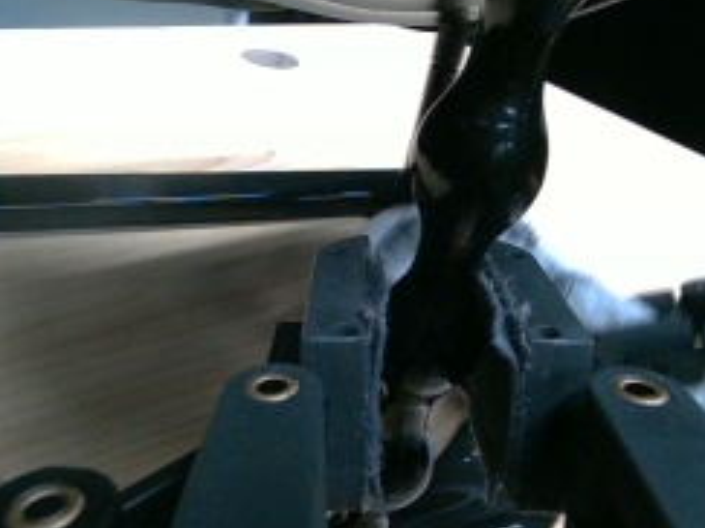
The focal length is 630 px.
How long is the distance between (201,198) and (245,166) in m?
0.052

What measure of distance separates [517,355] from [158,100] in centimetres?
38.0

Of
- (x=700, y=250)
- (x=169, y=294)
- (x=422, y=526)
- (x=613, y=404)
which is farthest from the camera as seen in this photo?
(x=700, y=250)

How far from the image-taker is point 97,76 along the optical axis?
422 mm

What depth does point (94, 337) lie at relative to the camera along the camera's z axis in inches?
8.95

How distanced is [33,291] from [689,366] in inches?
9.21

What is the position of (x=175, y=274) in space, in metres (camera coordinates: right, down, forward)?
(-0.075, 0.004, 0.266)

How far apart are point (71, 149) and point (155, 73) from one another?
0.425ft

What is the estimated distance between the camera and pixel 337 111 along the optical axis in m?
0.446

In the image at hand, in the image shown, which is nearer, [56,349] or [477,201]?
[477,201]

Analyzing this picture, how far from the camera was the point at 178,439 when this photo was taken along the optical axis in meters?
0.199

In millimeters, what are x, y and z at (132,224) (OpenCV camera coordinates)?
(-102, -18, 289)

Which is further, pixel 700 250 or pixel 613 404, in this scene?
pixel 700 250

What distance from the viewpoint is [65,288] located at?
24.6 cm

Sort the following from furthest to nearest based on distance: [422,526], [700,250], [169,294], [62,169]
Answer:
[700,250], [62,169], [169,294], [422,526]

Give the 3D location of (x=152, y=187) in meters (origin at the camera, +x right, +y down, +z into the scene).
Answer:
(-0.096, -0.037, 0.301)

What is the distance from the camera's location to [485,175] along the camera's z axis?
8.0 centimetres

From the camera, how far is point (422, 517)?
0.581 feet

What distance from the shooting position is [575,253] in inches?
13.34

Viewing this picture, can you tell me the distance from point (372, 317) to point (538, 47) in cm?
3.9

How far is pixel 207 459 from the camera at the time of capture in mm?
61

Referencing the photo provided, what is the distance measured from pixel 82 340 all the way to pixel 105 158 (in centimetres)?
14.4

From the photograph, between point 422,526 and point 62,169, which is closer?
point 422,526
